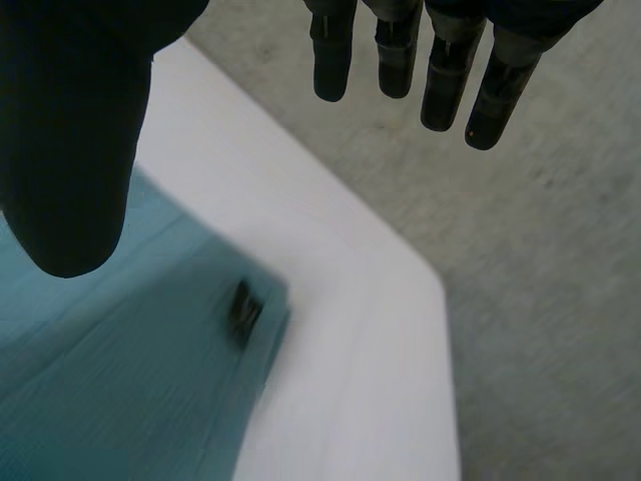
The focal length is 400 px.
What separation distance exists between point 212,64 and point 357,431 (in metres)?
0.548

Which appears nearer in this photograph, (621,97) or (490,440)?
(621,97)

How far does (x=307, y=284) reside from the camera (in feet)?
1.388

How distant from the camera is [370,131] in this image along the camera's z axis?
59.2cm

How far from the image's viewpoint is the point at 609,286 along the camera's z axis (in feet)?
1.931

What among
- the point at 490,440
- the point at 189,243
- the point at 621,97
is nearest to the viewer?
the point at 189,243

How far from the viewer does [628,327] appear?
605 mm

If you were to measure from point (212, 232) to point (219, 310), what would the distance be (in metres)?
0.086

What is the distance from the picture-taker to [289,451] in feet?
0.957

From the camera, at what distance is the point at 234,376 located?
11.97 inches

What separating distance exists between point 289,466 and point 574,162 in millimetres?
527

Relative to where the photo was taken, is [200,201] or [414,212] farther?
[414,212]

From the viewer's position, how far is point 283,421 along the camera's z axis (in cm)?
30.5

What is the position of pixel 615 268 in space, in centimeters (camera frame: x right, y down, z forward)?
(44.1, 4.6, 57.7)

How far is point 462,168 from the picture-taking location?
579mm

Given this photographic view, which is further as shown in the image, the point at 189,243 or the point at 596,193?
the point at 596,193

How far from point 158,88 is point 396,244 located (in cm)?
39.7

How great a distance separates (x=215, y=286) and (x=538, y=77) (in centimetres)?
48.4

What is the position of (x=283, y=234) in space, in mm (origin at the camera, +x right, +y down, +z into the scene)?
(-38, -3, 450)

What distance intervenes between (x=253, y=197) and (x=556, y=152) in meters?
0.418

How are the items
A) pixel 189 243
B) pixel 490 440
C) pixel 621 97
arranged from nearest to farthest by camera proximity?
pixel 189 243 < pixel 621 97 < pixel 490 440

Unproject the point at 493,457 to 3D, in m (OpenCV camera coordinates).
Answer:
(0.345, 0.432, 0.766)

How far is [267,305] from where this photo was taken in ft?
1.215
